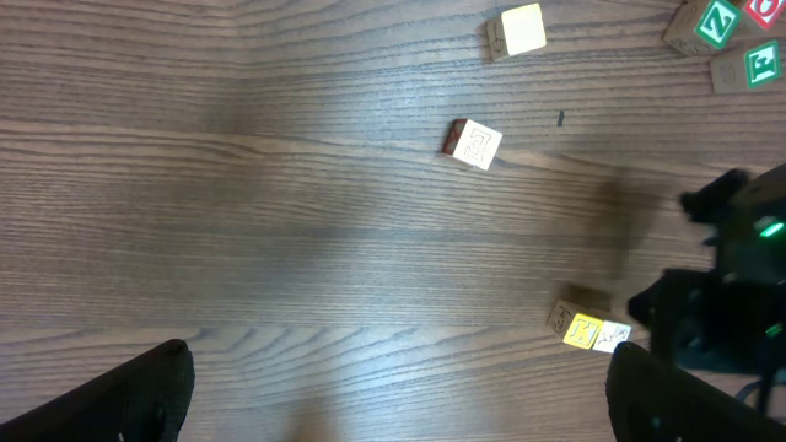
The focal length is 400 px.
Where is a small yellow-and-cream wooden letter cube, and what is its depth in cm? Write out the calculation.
Pixel: (513, 30)
Endpoints: (488, 39), (542, 24)
Span in pixels = √((542 - 488)² + (39 - 24)²) = 56 px
Real span ≈ 3.9 cm
Depth = focal length · real span / span in pixels = 400 · 3.9 / 56 = 27.9 cm
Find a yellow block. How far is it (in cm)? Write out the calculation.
Pixel: (582, 333)
Endpoints: (577, 347), (588, 315)
Span in pixels = √((588 - 577)² + (347 - 315)²) = 34 px
Real span ≈ 3.1 cm
Depth = focal length · real span / span in pixels = 400 · 3.1 / 34 = 36.5 cm
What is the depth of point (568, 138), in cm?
34.1
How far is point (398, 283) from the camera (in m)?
0.351
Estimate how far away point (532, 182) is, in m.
0.346
